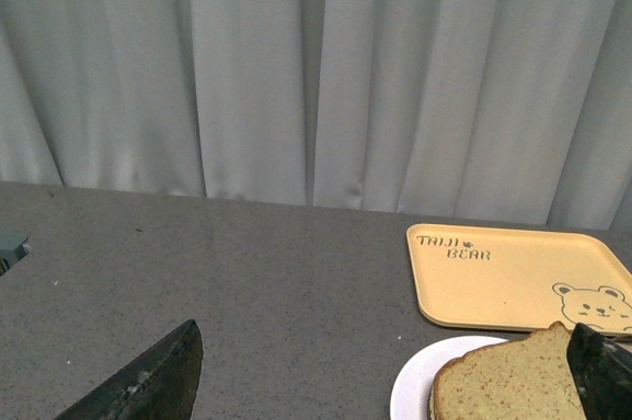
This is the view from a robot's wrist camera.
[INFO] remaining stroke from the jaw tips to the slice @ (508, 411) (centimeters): 16.1
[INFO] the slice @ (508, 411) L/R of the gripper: right
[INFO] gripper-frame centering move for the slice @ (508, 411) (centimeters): right by 12.5; down by 21.6
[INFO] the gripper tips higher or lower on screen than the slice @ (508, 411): higher
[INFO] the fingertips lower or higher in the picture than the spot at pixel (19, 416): higher
